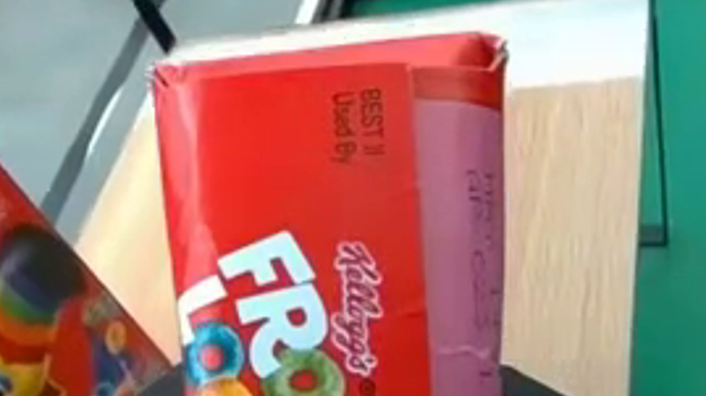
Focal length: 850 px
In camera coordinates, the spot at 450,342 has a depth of 82mm.
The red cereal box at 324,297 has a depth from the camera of 81mm.
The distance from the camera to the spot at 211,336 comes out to 83mm.
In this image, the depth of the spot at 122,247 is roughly 302mm.
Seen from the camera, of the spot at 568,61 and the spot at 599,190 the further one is the spot at 568,61.
